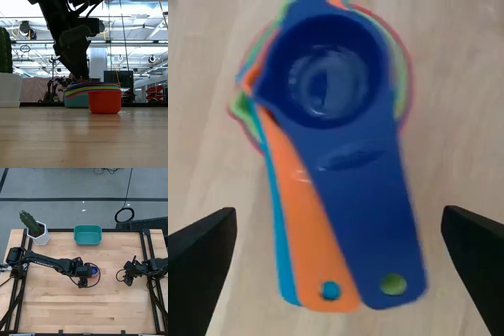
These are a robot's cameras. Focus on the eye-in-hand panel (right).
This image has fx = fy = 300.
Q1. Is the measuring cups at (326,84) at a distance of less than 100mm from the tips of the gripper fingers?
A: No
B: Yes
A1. B

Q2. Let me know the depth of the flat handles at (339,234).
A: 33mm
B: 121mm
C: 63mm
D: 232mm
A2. B

